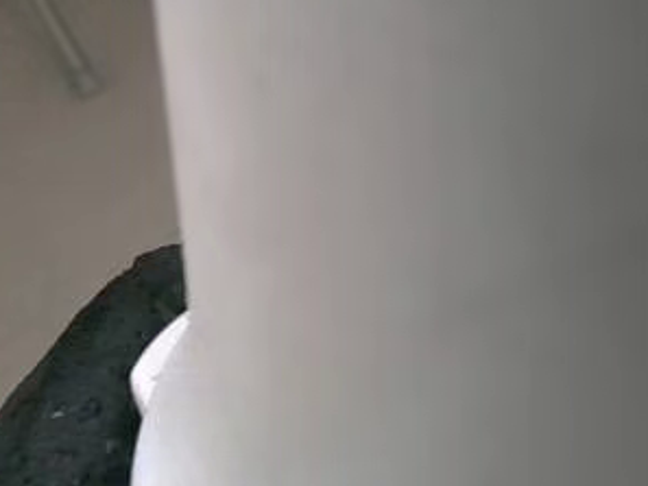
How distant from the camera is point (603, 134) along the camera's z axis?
0.164 feet

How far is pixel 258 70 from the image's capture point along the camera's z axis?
0.060 m

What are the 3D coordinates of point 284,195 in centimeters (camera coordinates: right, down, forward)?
(-0.2, -0.3, 6.1)

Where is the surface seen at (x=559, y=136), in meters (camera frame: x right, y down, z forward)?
(0.014, -0.006, 0.050)

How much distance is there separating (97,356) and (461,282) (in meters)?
0.032

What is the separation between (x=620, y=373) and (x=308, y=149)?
0.081ft

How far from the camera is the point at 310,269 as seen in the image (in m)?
0.062

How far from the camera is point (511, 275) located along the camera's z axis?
0.177ft

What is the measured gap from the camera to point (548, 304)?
0.178 ft

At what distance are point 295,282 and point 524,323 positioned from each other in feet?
0.055

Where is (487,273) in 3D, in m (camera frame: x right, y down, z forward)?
(0.010, 0.002, 0.054)

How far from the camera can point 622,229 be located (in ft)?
0.169

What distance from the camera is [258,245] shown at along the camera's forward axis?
0.065 meters

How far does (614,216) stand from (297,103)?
0.070 ft

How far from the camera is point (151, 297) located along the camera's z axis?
0.266 ft

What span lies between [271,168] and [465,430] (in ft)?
0.071

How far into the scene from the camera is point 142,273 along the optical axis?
0.085 m
